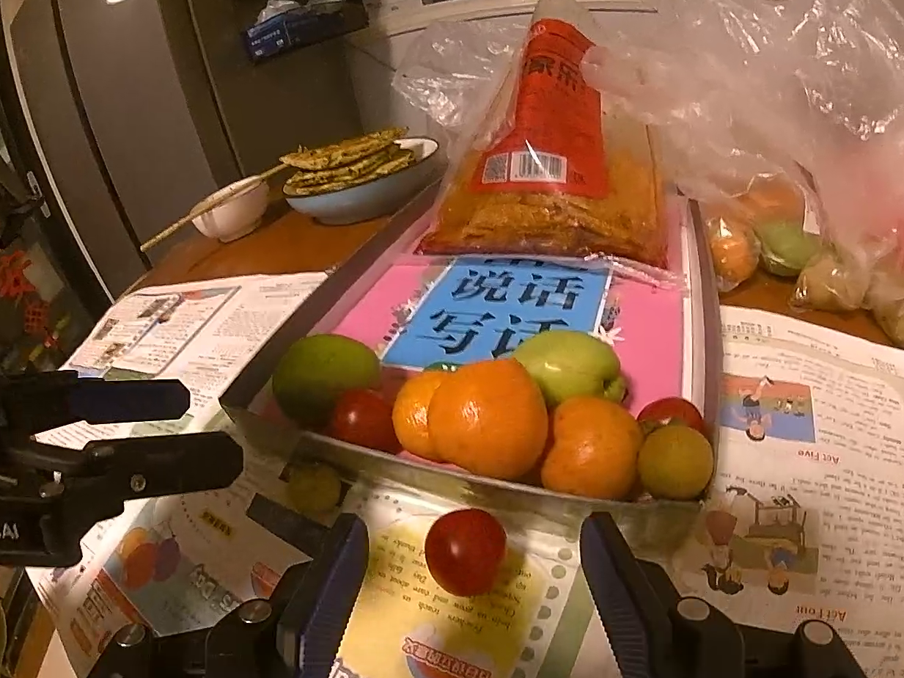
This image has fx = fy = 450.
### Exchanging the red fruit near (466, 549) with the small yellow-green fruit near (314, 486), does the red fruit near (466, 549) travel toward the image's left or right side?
Left

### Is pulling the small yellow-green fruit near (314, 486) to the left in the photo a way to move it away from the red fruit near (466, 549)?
Yes

